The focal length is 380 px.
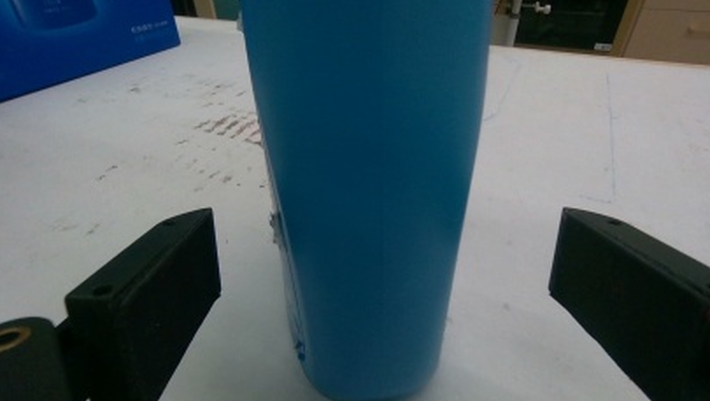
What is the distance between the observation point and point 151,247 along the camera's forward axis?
7.5 centimetres

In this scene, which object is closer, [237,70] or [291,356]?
[291,356]

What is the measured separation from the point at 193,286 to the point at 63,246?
0.133 metres

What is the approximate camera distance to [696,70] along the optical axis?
1.089 ft

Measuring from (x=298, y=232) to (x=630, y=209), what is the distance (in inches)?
6.87

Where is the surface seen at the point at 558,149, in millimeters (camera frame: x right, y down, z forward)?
(121, -30, 227)

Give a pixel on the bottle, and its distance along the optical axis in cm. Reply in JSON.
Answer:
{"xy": [369, 184], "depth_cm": 6.8}

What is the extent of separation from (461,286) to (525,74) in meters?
0.263

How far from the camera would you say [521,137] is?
0.242 metres

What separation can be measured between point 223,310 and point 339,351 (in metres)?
0.064

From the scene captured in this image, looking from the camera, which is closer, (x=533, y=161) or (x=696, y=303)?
(x=696, y=303)

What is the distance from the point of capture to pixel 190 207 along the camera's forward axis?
0.628 feet

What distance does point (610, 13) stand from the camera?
6.833 feet

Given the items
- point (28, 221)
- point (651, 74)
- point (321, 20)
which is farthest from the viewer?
point (651, 74)

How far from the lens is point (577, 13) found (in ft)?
7.091

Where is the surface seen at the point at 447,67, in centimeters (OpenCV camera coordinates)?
(1.5, -2.1, 6.1)

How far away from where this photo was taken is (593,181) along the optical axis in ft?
0.656

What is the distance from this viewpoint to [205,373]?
0.119 meters
